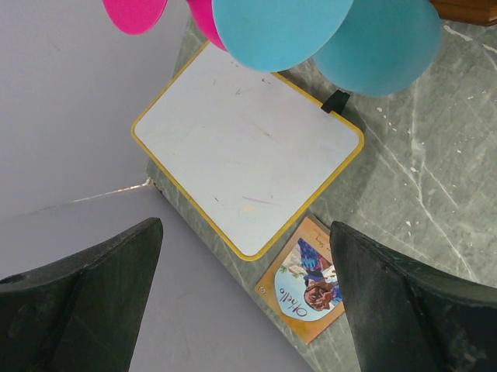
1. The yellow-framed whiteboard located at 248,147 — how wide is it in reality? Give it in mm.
around 209 mm
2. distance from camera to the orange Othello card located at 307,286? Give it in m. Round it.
around 0.48 m
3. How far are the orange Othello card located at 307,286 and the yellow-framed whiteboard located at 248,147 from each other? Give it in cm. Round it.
around 24 cm
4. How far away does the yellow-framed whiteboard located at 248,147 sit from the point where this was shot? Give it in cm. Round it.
around 41 cm
